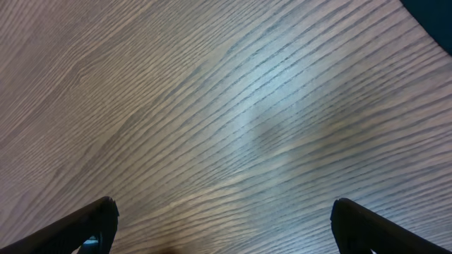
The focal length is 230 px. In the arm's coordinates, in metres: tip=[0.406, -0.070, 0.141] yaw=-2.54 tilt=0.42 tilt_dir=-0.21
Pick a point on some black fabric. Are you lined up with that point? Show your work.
Black fabric: at (431, 11)
Going straight down, the gripper lands at: (266, 141)
Offset right in the picture: about 0.126 m
Offset up in the picture: about 0.113 m
Picture right, in the arm's axes = (cos(yaw), sin(yaw)) = (cos(-2.54), sin(-2.54)) = (-0.824, -0.566)
Picture up, in the arm's axes = (-sin(yaw), cos(yaw)) = (0.566, -0.824)
Move = offset right * picture right + offset up * picture up = 0.126 * (-0.824, -0.566) + 0.113 * (0.566, -0.824) = (-0.040, -0.164) m
New position = tip + move = (0.406, -0.070) + (-0.040, -0.164) = (0.366, -0.234) m
Distance to move = sqrt((-0.040)^2 + (-0.164)^2) = 0.169 m
Lined up (within 0.02 m)? 0.169 >= 0.02, so no
